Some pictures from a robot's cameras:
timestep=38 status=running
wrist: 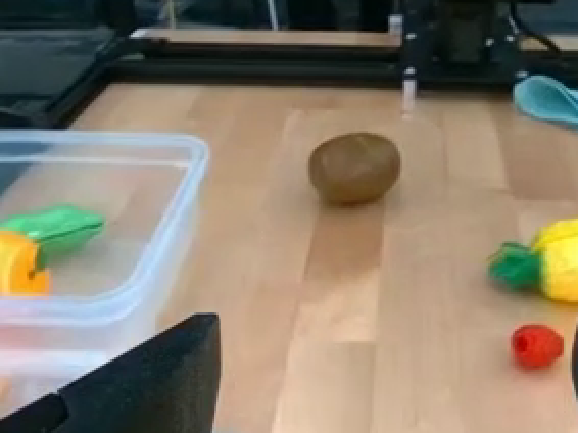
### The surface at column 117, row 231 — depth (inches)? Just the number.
17.9

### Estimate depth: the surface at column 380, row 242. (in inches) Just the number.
17.1

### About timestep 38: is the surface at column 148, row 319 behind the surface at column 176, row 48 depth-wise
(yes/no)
no

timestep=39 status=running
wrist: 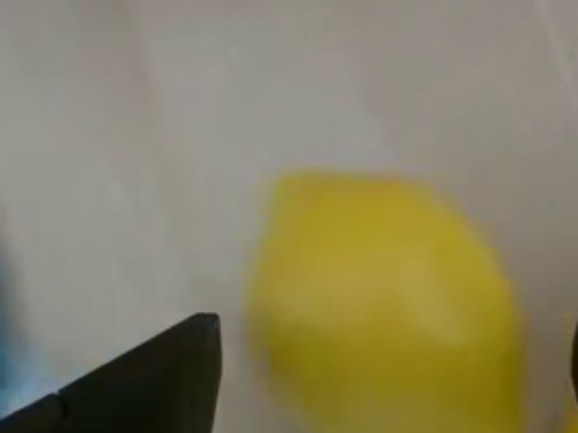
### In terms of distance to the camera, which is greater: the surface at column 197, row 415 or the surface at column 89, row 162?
surface at column 89, row 162

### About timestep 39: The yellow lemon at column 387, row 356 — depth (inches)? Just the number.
4.7

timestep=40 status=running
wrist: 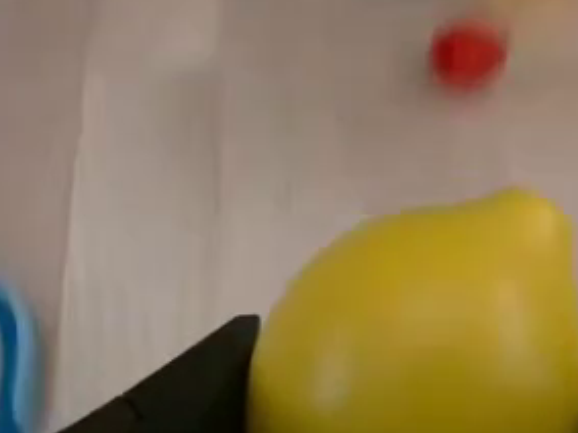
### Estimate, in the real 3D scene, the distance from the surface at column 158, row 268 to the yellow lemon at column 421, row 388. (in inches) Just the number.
5.5

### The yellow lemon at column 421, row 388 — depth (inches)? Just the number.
2.8

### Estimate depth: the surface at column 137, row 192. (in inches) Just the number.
8.3

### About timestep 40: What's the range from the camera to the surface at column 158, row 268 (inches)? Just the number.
7.9

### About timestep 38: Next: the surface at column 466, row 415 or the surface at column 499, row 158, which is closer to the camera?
surface at column 466, row 415

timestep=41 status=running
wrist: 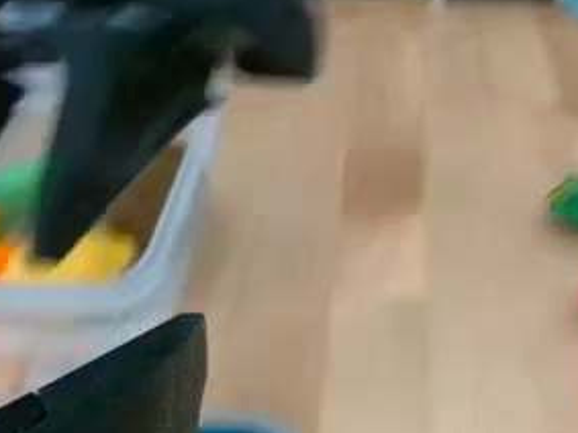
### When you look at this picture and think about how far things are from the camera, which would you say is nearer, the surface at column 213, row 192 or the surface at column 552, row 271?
surface at column 552, row 271

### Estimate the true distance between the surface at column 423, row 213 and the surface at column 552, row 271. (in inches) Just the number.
3.0

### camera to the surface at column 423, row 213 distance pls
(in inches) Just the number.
14.1

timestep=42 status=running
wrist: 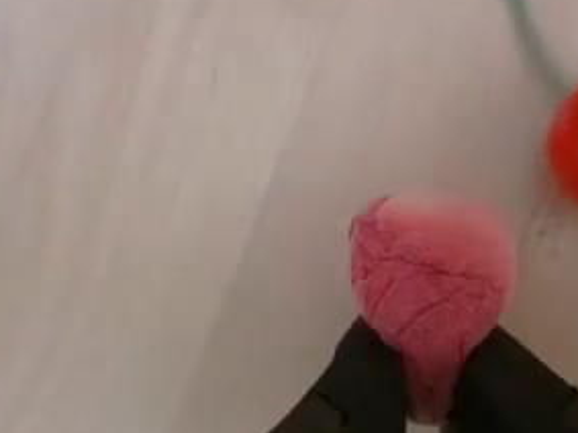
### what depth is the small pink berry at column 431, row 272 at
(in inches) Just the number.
3.5

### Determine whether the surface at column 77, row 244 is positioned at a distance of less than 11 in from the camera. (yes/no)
yes

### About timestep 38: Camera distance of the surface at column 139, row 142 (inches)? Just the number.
16.5

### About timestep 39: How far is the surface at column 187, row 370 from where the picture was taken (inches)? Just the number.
3.5

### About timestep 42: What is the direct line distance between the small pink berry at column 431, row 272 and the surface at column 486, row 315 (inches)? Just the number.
0.4

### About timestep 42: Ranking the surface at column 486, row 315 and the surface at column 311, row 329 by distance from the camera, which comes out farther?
surface at column 311, row 329

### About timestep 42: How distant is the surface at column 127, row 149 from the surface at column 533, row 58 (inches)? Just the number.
2.8

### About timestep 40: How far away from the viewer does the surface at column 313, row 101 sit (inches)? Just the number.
8.8

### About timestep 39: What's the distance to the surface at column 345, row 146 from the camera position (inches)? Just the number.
5.4

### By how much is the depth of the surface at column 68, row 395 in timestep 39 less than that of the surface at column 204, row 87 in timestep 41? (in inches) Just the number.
5.9

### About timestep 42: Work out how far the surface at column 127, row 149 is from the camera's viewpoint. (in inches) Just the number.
4.7

